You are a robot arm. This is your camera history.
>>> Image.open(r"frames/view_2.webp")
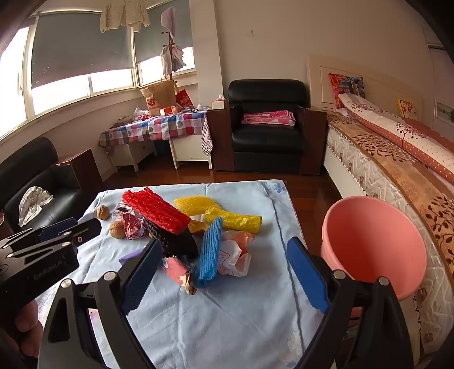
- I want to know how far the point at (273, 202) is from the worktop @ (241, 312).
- Roughly 22 centimeters in a straight line.
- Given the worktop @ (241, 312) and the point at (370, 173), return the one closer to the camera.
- The worktop @ (241, 312) is the nearer one.
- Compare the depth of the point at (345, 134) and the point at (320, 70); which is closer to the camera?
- The point at (345, 134) sits closer.
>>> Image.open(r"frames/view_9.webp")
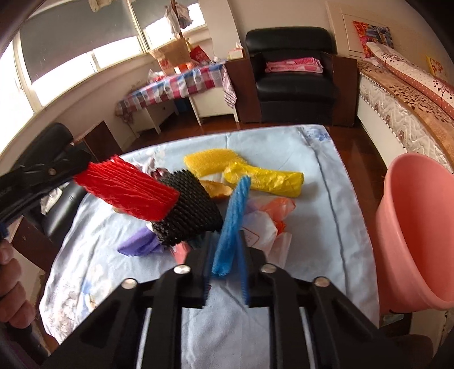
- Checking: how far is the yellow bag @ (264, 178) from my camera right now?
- 20 centimeters from the camera.
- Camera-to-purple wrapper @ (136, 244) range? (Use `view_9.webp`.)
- The purple wrapper @ (136, 244) sits about 18 centimeters away.
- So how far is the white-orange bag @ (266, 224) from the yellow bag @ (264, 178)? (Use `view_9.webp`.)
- I'd say 7 centimeters.
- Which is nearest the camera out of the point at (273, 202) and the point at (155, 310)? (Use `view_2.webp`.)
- The point at (155, 310).
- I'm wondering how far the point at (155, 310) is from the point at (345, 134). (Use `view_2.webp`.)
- I get 113 centimeters.
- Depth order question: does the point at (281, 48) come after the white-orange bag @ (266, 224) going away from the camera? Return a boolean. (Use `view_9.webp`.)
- True
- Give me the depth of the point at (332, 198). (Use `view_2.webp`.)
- Somewhere near 107 centimeters.
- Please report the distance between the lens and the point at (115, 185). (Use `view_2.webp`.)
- 157 centimeters.
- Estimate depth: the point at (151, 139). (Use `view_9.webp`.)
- It's roughly 167 centimeters from the lens.
